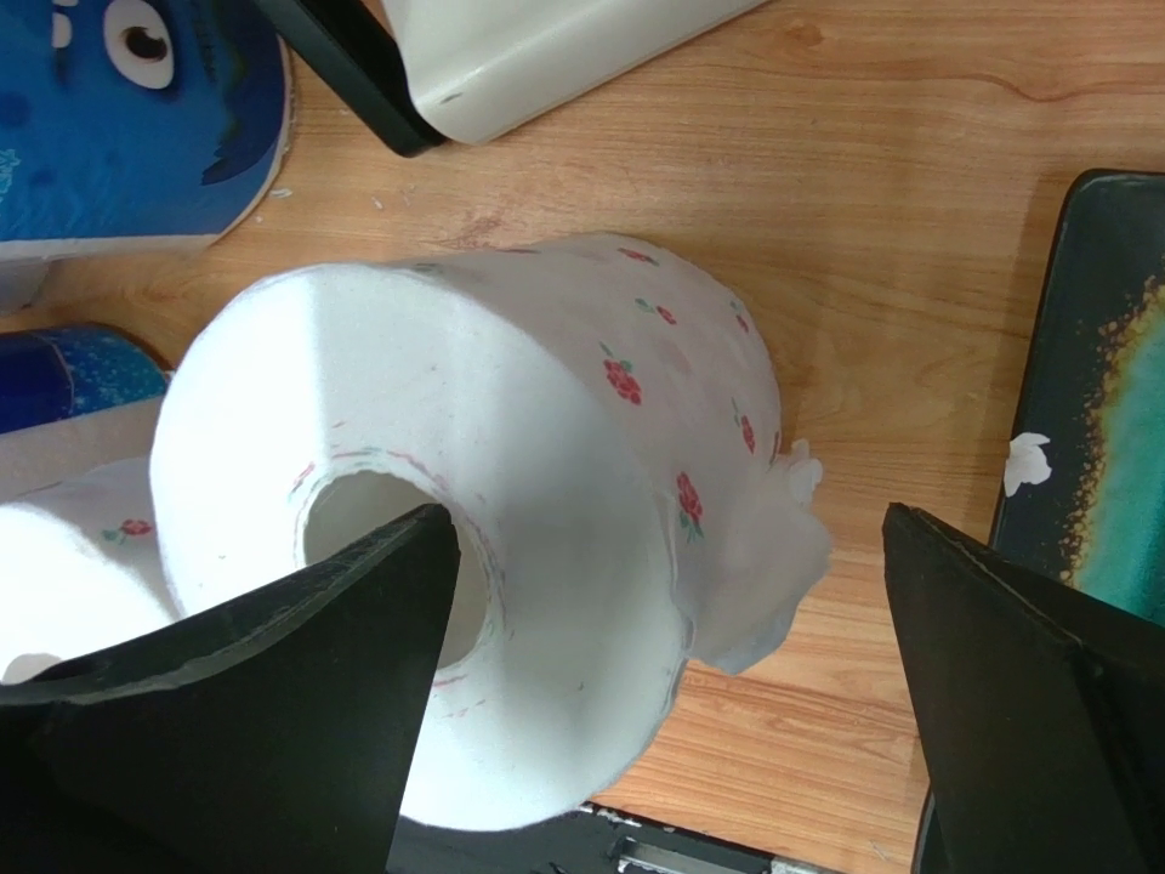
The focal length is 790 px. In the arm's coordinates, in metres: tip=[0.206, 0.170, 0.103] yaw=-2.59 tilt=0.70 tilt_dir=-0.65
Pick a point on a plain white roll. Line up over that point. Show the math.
Plain white roll: at (34, 586)
Where the gripper would land: (666, 524)
Offset right in the picture ≈ -0.139 m
Offset up in the picture ≈ -0.019 m
Picture right, in the arm's axes = (cos(yaw), sin(yaw)) = (cos(-2.59), sin(-2.59)) = (-0.852, -0.524)
Picture up, in the arm's axes = (-sin(yaw), cos(yaw)) = (0.524, -0.852)
Move = offset right × picture right + offset up × picture up = -0.139 × (-0.852, -0.524) + (-0.019) × (0.524, -0.852) = (0.108, 0.089) m
New position = tip + move = (0.206, 0.170) + (0.108, 0.089) = (0.314, 0.259) m
Length of the move = √(0.108² + 0.089²) = 0.140 m
Lined up before the move (within 0.02 m)? 0.140 ≥ 0.02, so no
